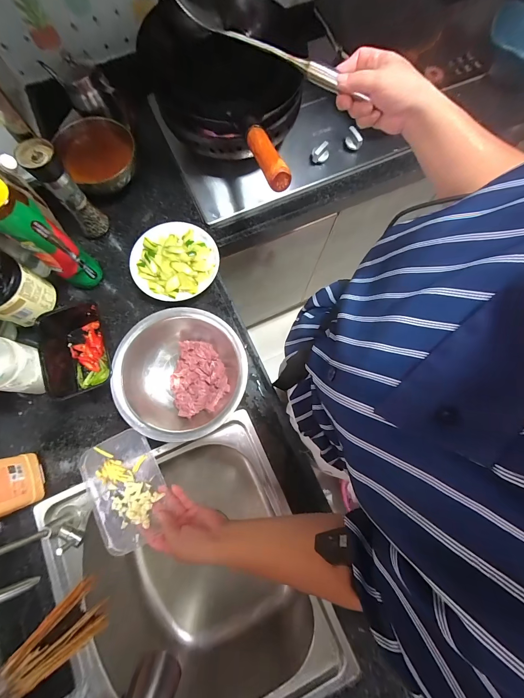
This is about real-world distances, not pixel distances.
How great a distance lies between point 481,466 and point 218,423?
38.1cm

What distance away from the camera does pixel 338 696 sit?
0.436 m

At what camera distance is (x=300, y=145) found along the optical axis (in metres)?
0.670

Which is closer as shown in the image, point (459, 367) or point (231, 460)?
point (459, 367)

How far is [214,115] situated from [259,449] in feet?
2.501

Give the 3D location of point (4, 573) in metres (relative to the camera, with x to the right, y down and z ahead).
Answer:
(-0.411, 0.358, 0.445)

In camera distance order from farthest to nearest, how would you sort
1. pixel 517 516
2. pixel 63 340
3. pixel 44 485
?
pixel 63 340
pixel 44 485
pixel 517 516

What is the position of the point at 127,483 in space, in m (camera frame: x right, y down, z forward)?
(-0.216, 0.217, 0.449)

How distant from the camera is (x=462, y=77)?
611 millimetres

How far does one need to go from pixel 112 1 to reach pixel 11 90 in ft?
0.950

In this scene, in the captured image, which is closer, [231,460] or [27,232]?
[27,232]

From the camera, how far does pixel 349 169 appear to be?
66.5cm

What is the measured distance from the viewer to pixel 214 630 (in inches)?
23.85

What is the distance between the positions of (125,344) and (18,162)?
337mm

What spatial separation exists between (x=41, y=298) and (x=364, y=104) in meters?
0.613

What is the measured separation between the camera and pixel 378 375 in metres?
0.213

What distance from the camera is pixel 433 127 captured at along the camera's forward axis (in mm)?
365

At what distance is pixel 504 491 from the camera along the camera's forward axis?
137 mm

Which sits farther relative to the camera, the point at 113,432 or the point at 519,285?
the point at 113,432

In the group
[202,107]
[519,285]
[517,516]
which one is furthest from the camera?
[202,107]

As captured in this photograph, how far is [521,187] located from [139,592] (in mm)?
906

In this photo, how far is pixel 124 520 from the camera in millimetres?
441

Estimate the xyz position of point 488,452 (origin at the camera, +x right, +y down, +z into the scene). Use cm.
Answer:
(11.9, 5.5, 14.7)
